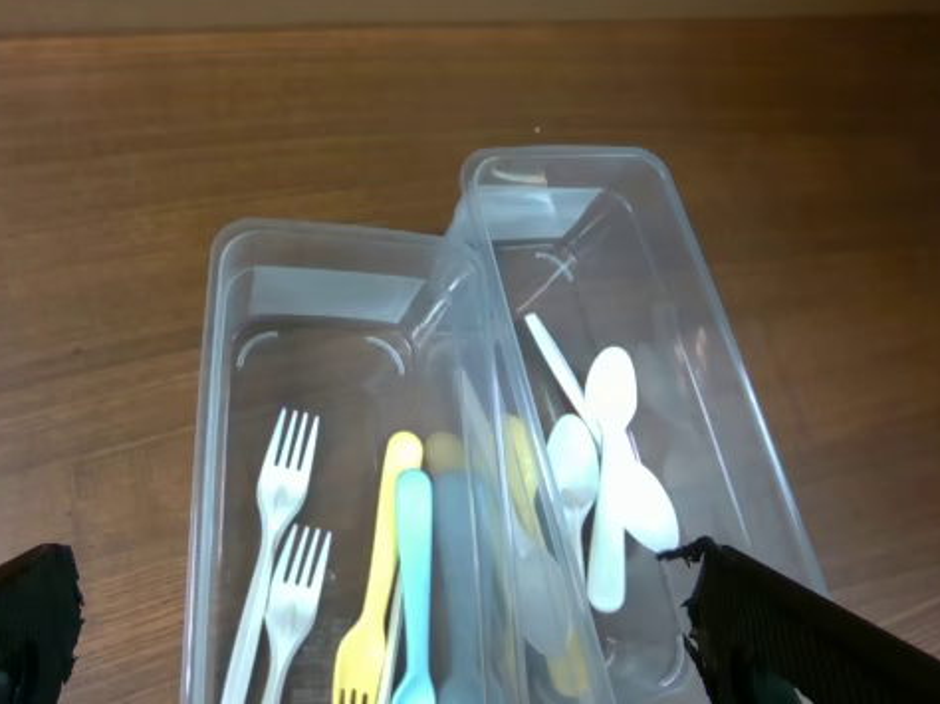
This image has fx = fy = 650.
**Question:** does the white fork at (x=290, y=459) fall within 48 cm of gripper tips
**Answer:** yes

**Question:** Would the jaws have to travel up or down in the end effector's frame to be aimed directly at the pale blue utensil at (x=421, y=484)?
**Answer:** down

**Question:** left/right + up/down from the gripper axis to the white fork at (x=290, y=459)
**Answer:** 5.6 cm to the left, 14.3 cm down

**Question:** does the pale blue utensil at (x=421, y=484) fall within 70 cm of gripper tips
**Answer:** yes

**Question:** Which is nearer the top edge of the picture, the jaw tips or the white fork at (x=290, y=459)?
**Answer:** the white fork at (x=290, y=459)

